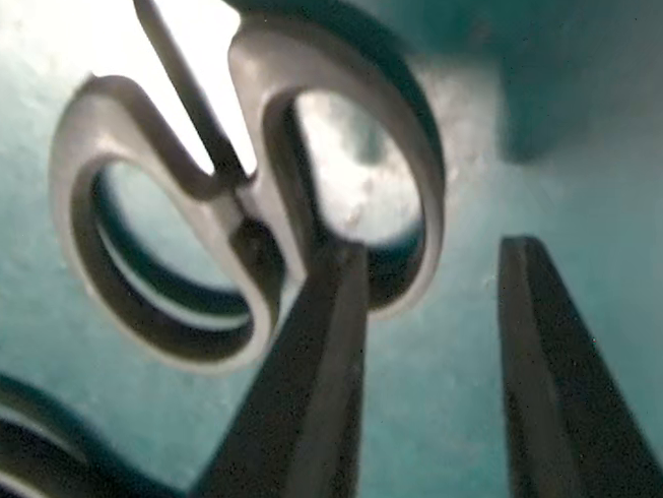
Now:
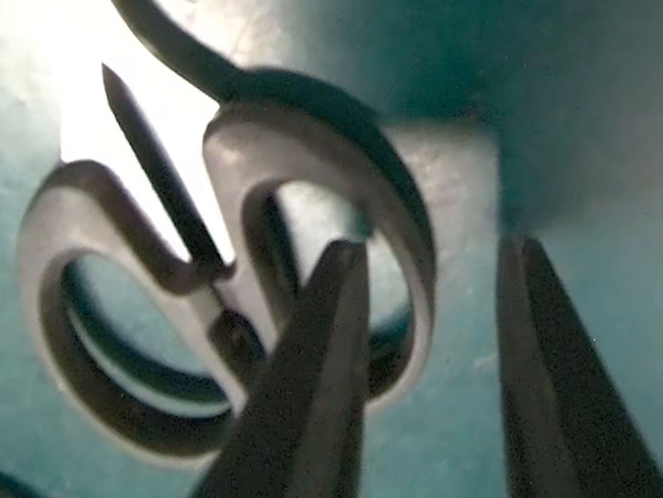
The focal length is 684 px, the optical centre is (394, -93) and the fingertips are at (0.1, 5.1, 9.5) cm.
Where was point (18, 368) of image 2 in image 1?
[48, 280]
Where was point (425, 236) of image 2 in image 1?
[436, 153]
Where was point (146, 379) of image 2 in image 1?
[169, 292]
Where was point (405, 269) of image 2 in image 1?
[418, 184]
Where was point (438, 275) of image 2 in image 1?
[447, 193]
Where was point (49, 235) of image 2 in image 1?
[80, 140]
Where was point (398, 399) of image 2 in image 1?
[407, 313]
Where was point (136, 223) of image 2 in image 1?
[162, 132]
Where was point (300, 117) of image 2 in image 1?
[317, 31]
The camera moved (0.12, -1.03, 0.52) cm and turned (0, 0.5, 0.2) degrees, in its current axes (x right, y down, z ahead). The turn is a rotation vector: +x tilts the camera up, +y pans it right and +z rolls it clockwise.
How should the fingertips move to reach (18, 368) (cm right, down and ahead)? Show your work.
Match in image 1: (48, 280)
Lens distortion: small
Corrected for the turn = (48, 280) rotated by (0, -0.5, -0.2) degrees = (42, 283)
Parallax in y = 283 - 368 = -85 px
Pixels from centre = 283 - (-93) = 376 px
Depth = (focal length * move down - pixels from centre * move ahead) / parallax = (684 * (-1.03) - 376 * 0.52) / (-85) = (-704.52 - 195.52) / (-85) = -900.04 / (-85) = 10.6 cm
Right of the camera ≈ -5.9 cm
Down from the camera ≈ 6.7 cm
From the fingertips = (right, down, depth) - fingertips = (-5.9, 6.7, 10.6) - (0.1, 5.1, 9.5) = (-6.0, 1.6, 1.1) cm
Would the fingertips close on that exact spot? no
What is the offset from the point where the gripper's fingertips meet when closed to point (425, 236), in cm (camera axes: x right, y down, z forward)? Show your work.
Match in image 1: (436, 153)
Lens distortion: small
Corrected for the turn = (436, 153) rotated by (0, -0.5, -0.2) degrees = (431, 153)
Parallax in y = 153 - 236 = -83 px
Pixels from centre = 153 - (-93) = 246 px
Depth = (focal length * move down - pixels from centre * move ahead) / parallax = (684 * (-1.03) - 246 * 0.52) / (-83) = (-704.52 - 127.92) / (-83) = -832.44 / (-83) = 10.0 cm
Right of the camera ≈ 0.5 cm
Down from the camera ≈ 4.5 cm
From the fingertips = (right, down, depth) - fingertips = (0.5, 4.5, 10.0) - (0.1, 5.1, 9.5) = (0.4, -0.6, 0.5) cm
Would the fingertips close on that exact spot? maybe
